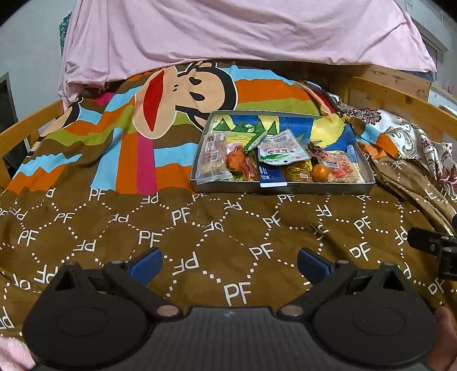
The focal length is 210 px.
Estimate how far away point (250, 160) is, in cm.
40.8
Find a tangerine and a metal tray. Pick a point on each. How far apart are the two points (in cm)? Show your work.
Tangerine: pixel (319, 172), depth ≈ 35.8 cm
Metal tray: pixel (281, 188), depth ≈ 36.2 cm
Gap in the image plane ≈ 7.8 cm
Depth gap = 36.2 - 35.8 = 0.4 cm
Total distance = √(gap in the image plane² + depth gap²) = √(7.8² + 0.4²) = 7.8 cm
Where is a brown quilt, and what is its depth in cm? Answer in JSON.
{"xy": [199, 228], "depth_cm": 30.6}
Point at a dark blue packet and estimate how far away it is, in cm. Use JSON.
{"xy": [271, 175], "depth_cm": 36.3}
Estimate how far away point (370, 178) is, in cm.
35.1
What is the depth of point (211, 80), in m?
0.570
